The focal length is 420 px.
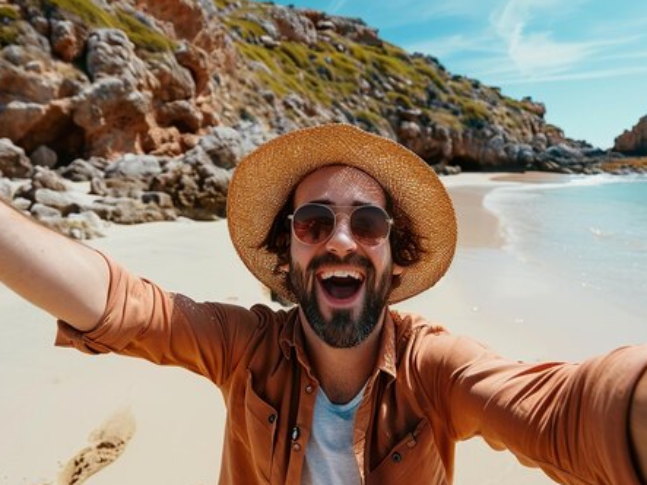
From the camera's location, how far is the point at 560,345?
475cm

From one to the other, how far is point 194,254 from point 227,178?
482cm

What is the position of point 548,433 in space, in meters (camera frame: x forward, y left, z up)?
(1.00, -0.57, -0.48)

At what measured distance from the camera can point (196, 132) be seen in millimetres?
22057

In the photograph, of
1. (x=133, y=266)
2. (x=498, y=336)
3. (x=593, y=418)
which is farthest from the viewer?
(x=133, y=266)

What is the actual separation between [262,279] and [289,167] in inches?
26.2

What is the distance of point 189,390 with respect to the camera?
151 inches

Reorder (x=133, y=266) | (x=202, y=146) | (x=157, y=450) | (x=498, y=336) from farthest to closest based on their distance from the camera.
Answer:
(x=202, y=146) → (x=133, y=266) → (x=498, y=336) → (x=157, y=450)

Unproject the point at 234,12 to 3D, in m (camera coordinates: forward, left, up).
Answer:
(65.54, 13.29, 34.86)

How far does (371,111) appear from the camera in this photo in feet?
175

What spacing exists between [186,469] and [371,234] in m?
2.32

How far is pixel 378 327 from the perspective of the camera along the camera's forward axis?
1.64 meters

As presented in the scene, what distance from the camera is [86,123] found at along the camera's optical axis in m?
17.8

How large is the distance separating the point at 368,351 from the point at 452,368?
0.34 meters

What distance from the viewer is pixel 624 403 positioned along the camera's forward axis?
0.80 m

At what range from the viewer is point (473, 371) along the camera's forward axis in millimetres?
1305

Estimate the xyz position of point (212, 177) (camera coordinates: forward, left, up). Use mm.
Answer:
(12451, 3193, 1876)

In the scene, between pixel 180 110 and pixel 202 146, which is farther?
pixel 180 110

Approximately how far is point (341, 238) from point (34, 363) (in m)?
3.86

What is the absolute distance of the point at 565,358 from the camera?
4.45 meters

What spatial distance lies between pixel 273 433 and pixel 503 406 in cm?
77

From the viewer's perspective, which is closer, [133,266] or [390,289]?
[390,289]

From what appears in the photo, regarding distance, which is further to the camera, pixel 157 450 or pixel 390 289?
pixel 157 450
